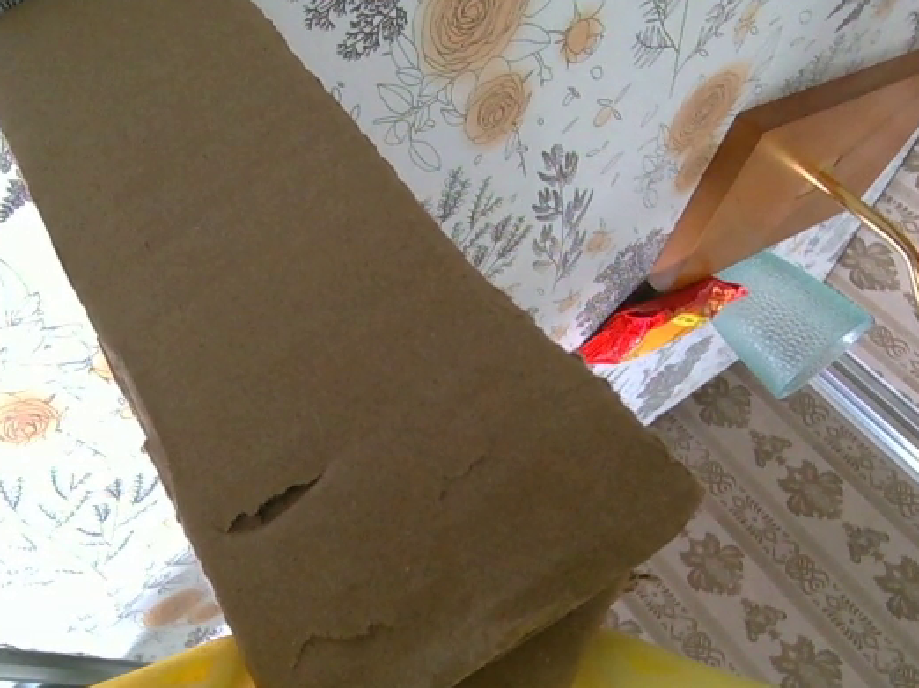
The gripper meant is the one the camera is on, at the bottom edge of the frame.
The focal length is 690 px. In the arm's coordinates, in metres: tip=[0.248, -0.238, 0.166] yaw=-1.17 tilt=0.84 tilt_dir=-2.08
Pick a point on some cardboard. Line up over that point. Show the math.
Cardboard: pixel (405, 483)
Going straight down, the gripper lands at: (30, 81)
Offset right in the picture ≈ 0.009 m
Offset up in the picture ≈ 0.021 m, ignoring height (the point only appears below the landing spot because of the viewpoint)
Picture right, in the arm's axes = (cos(yaw), sin(yaw)) = (cos(-1.17), sin(-1.17)) = (0.390, -0.921)
Picture up, in the arm's axes = (-sin(yaw), cos(yaw)) = (0.921, 0.390)
Move = offset right × picture right + offset up × picture up = 0.009 × (0.390, -0.921) + 0.021 × (0.921, 0.390) = (0.023, 0.000) m
New position = tip + move = (0.248, -0.238) + (0.023, 0.000) = (0.271, -0.238) m
Distance to move = √(0.023² + 0.000²) = 0.023 m
Already lined up (within 0.02 m)? 0.023 ≥ 0.02, so no
